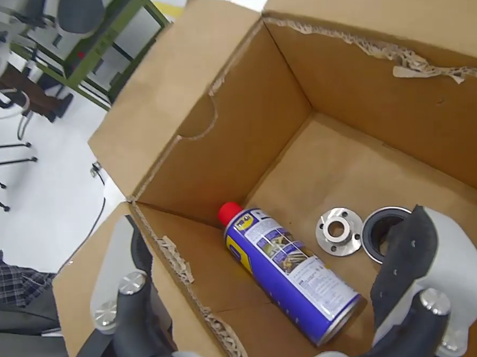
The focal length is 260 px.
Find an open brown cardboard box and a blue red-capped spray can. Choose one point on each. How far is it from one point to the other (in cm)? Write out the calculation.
Open brown cardboard box: at (417, 108), depth: about 20.0 cm
Blue red-capped spray can: at (289, 274), depth: about 25.0 cm
Gap in the image plane: about 17.8 cm
Depth gap = 25.0 - 20.0 = 5.0 cm
Straight-line distance = sqrt(gap in the image plane^2 + depth gap^2) = sqrt(17.8^2 + 5.0^2) = 18.5 cm
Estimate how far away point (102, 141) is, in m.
0.30
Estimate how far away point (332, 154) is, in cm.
33.3
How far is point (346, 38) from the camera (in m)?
0.19
